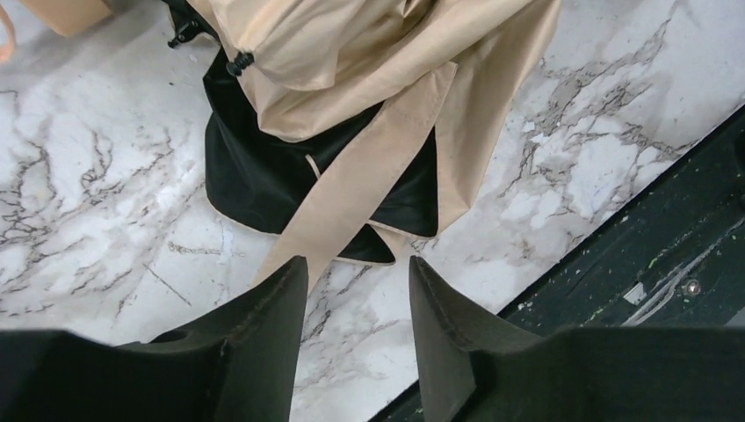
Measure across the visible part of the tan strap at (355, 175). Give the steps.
Actual span ≈ 3.0 cm
Edge pixels: (334, 160), (384, 197)
Apparent span = sqrt((384 - 334)^2 + (197 - 160)^2) = 62 px
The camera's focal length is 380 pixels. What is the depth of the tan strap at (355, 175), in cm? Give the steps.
Depth = focal length * actual span / apparent span = 380 * 3.0 / 62 = 18.4 cm
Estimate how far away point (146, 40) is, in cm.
18.2
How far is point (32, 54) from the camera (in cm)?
17.3
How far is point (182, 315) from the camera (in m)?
0.201
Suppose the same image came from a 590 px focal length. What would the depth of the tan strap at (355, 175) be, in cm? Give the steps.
Depth = focal length * actual span / apparent span = 590 * 3.0 / 62 = 28.5 cm
